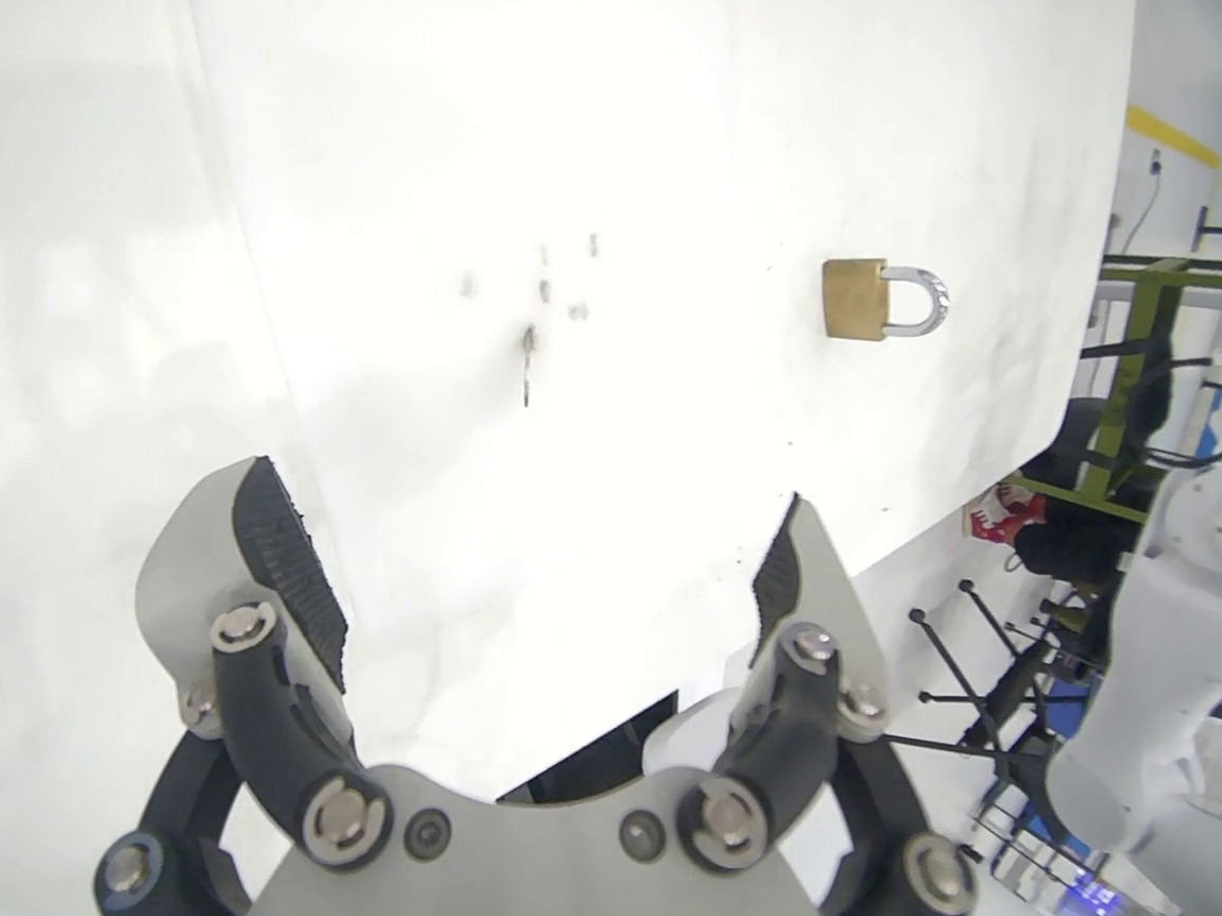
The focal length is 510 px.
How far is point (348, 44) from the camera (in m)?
0.144
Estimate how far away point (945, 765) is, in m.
2.928
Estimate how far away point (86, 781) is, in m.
0.172
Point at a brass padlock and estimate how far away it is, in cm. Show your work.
Pixel: (852, 284)
Endpoints: (886, 260), (886, 337)
Apparent span = 337 - 260 = 77 px
Physical span ≈ 4.0 cm
Distance from the camera = focal length · physical span / apparent span = 510 · 4.0 / 77 = 26.5 cm
